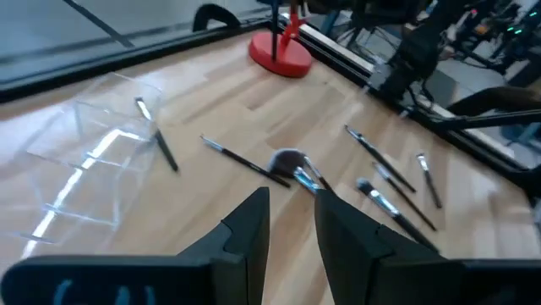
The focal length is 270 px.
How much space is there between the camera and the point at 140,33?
6.804 ft

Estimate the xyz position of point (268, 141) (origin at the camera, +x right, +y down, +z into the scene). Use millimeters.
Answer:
(-6, -20, 420)

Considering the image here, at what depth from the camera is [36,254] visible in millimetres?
230

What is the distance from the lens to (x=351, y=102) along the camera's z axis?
1.974 ft

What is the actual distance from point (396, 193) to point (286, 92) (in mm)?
270

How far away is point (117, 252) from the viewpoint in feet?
0.806

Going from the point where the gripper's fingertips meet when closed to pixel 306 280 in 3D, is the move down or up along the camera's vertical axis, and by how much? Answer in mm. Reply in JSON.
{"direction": "down", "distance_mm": 114}

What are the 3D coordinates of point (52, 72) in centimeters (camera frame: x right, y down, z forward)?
(-28.2, -10.6, 34.8)

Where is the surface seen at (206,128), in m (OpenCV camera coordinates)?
(-0.095, -0.038, 0.395)

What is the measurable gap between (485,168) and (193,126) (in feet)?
2.077

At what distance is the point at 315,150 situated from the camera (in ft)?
1.459

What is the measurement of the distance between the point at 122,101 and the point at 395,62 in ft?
1.924

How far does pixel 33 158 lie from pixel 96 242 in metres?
0.118

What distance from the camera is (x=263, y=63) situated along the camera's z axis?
57.2 centimetres

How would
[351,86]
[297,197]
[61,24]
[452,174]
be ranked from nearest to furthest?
[297,197] → [452,174] → [351,86] → [61,24]

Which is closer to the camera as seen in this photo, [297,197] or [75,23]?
[297,197]

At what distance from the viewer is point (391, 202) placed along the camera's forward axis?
1.389ft

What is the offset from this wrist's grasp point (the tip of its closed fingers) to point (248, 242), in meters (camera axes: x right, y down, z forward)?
(-0.016, 0.001, -0.047)

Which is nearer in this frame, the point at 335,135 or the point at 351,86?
the point at 335,135

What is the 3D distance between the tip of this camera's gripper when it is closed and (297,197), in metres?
0.258

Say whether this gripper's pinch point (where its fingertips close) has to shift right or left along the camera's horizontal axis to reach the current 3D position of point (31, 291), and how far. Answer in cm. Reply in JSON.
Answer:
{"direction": "left", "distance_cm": 4.1}

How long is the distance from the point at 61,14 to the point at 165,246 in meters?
2.391

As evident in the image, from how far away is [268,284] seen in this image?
274 mm

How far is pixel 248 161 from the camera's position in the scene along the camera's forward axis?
1.242ft

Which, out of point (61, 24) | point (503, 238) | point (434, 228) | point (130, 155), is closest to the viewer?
point (130, 155)

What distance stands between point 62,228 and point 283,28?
65.0 centimetres

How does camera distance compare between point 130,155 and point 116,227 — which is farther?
point 130,155
